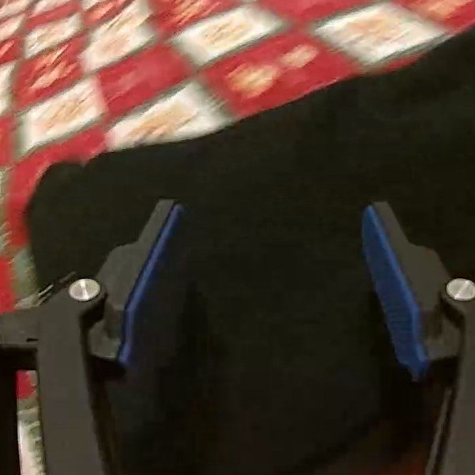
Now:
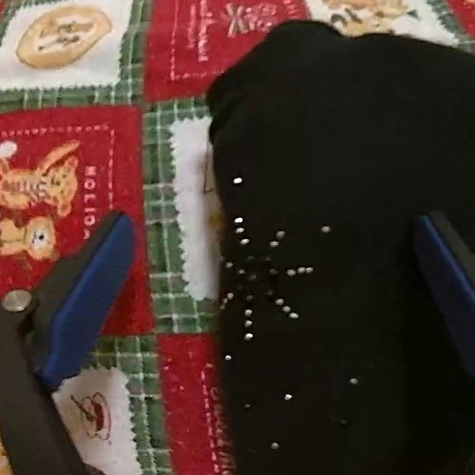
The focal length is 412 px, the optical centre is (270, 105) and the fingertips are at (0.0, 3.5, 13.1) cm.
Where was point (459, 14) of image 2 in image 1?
[232, 100]
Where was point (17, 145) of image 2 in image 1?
out of view
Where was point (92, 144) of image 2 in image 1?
out of view
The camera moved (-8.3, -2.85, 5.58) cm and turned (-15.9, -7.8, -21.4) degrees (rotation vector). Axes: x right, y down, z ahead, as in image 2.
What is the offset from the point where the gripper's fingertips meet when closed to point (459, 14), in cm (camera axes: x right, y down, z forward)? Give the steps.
In image 1: (232, 100)
Lens distortion: too large to triangulate
Estimated depth: about 21.9 cm
Right of the camera: about 11.1 cm
Down from the camera: about -5.3 cm
From the fingertips = (right, down, depth) - fingertips = (11.1, -5.3, 21.9) - (0.0, 3.5, 13.1) = (11.1, -8.8, 8.8) cm
Between the fingers? no
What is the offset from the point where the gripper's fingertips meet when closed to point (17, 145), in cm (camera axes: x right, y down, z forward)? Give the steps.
In image 1: out of view, so can't triangulate
Estimated depth: about 15.2 cm
Right of the camera: about -10.9 cm
Down from the camera: about 1.7 cm
From the fingertips = (right, down, depth) - fingertips = (-10.9, 1.7, 15.2) - (0.0, 3.5, 13.1) = (-10.9, -1.8, 2.1) cm
Between the fingers? no
